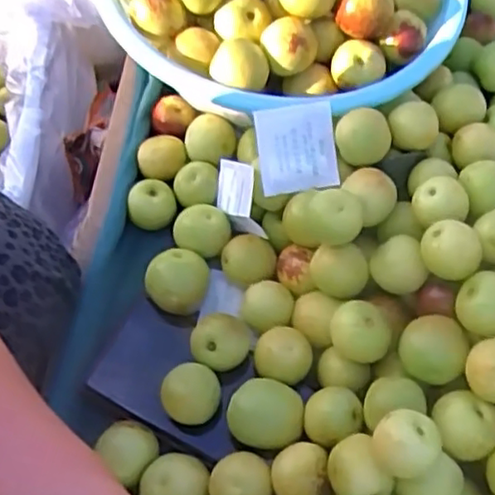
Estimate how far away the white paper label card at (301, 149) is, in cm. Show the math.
Edges: (289, 104), (300, 192)
Real size ≈ 5.7 cm
Apparent size = √((300 − 289)² + (192 − 104)²) = 89 px
Focal length ≈ 660 px
Depth = focal length × real size ÷ apparent size = 660 × 5.7 ÷ 89 = 42.3 cm
